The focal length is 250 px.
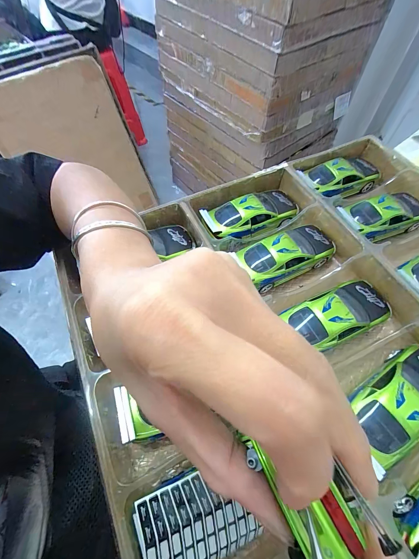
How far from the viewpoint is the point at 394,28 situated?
78.4cm

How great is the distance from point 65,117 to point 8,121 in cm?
20.1

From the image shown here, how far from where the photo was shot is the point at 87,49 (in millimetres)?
1054

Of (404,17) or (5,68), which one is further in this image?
(5,68)

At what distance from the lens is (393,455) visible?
0.179m

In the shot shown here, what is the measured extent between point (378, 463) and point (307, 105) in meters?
0.985

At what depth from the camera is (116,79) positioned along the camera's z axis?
145.7 cm

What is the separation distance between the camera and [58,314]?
3.644 ft

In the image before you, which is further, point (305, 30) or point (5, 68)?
point (5, 68)

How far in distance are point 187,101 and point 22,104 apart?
60.7 cm

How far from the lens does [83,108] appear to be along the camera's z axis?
38.82 inches

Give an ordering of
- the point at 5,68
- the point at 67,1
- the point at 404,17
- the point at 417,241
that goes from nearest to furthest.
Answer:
the point at 417,241, the point at 404,17, the point at 5,68, the point at 67,1

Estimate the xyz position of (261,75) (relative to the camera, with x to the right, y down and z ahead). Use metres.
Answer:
(0.144, -0.560, 0.720)

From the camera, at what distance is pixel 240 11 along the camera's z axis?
646mm

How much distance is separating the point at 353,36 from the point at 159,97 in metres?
1.584

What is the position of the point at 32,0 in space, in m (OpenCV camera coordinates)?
(-0.876, -1.366, 1.296)

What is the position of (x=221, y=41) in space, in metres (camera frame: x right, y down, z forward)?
(0.035, -0.723, 0.800)

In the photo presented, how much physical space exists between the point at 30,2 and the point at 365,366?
2102 millimetres

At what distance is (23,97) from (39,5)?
2.658 feet

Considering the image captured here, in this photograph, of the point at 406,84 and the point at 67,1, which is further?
the point at 67,1

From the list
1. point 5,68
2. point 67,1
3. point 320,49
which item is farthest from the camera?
point 67,1

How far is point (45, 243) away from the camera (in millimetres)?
265

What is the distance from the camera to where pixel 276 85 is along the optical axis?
2.303 feet
